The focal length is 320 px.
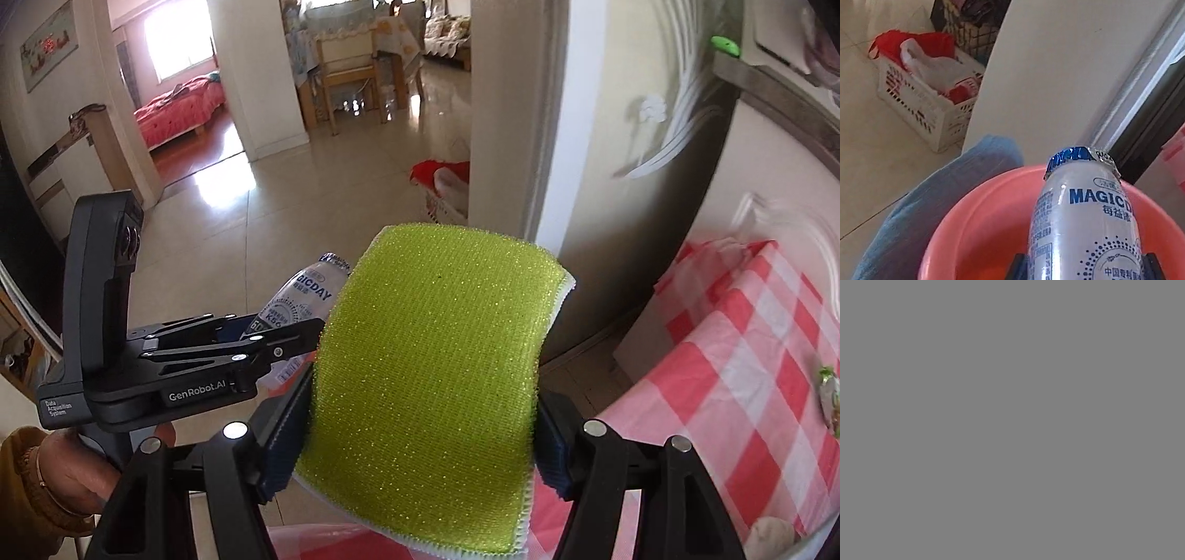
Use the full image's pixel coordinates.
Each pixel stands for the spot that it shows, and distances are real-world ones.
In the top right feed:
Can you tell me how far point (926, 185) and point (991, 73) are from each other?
0.319 meters

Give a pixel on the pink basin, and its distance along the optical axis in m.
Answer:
(964,248), 0.182 m

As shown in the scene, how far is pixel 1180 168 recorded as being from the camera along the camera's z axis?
0.572 m

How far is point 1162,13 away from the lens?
270 millimetres

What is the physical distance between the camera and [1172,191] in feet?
2.012

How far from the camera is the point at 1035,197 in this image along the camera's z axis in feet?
0.852

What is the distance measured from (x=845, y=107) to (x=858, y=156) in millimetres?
236

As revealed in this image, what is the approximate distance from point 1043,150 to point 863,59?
1082mm

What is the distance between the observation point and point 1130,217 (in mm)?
104

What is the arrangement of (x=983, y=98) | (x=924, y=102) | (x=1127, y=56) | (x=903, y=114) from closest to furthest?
(x=1127, y=56)
(x=983, y=98)
(x=924, y=102)
(x=903, y=114)

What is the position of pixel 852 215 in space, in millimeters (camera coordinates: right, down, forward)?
(-424, 173, 730)

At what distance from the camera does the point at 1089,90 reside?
1.190 ft

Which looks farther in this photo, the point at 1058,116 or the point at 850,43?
the point at 850,43

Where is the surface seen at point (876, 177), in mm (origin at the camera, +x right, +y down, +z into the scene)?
(-388, 91, 833)

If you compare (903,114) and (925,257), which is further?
(903,114)

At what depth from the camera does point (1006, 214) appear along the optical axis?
9.95 inches

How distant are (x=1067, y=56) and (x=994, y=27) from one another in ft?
2.388

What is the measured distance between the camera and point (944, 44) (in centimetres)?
107.8
